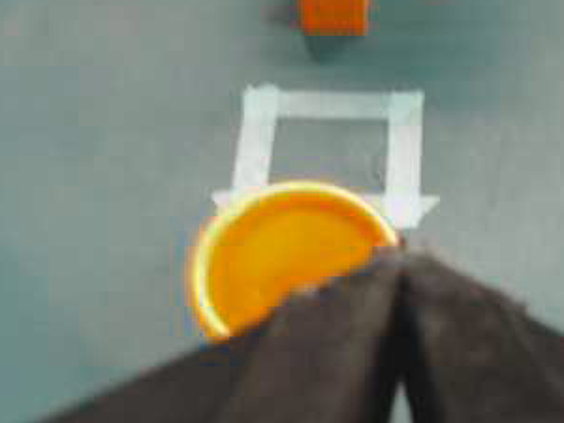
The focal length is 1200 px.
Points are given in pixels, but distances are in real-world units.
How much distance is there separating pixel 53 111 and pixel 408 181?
0.127 meters

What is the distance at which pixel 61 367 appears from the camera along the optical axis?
361mm

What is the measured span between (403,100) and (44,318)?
0.470 ft

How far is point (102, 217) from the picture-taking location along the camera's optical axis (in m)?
0.397

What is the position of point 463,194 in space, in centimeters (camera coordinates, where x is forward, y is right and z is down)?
(39.2, 6.0, -0.6)

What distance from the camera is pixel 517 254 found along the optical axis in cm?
37.7

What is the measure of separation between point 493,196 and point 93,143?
0.451 ft

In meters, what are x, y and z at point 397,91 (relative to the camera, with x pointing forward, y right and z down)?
(0.422, 0.041, -0.043)

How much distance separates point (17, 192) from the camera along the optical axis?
40.5cm

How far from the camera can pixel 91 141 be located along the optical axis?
0.417 meters

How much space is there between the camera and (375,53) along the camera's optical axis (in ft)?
1.422

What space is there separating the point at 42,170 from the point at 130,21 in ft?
0.238

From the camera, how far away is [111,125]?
0.420 m

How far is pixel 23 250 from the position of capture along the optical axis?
0.390 meters
